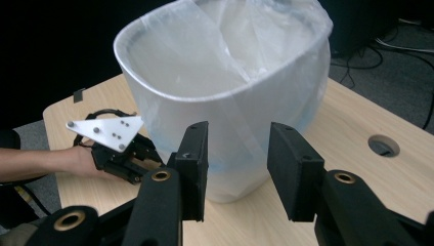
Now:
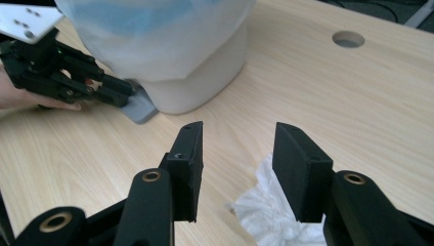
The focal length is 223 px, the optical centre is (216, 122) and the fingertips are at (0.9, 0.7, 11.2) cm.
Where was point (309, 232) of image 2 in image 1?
out of view
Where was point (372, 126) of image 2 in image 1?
out of view
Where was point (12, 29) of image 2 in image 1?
[110, 141]
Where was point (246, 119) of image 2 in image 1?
[280, 220]
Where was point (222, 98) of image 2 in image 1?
[261, 194]
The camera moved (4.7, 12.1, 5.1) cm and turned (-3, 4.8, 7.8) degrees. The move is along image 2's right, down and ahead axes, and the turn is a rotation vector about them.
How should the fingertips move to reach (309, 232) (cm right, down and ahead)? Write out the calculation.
In image 1: out of view, so can't triangulate
Depth by eye ≈ 19.4 cm
Right of the camera = (x - centre x) × depth / focal length = (309 - 216) × 19.4 / 223 = 8.1 cm
Down from the camera = (y - centre y) × depth / focal length = (232 - 122) × 19.4 / 223 = 9.6 cm
Offset = (right, down, depth) - fingertips = (8.1, 9.6, 19.4) - (0.9, 0.7, 11.2) = (7.2, 8.9, 8.2) cm
Between the fingers? no
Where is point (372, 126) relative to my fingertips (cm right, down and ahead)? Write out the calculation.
In image 1: out of view, so can't triangulate
Depth by eye ≈ 26.7 cm
Right of the camera = (x - centre x) × depth / focal length = (372 - 216) × 26.7 / 223 = 18.7 cm
Down from the camera = (y - centre y) × depth / focal length = (126 - 122) × 26.7 / 223 = 0.5 cm
Offset = (right, down, depth) - fingertips = (18.7, 0.5, 26.7) - (0.9, 0.7, 11.2) = (17.8, -0.2, 15.5) cm
Between the fingers? no
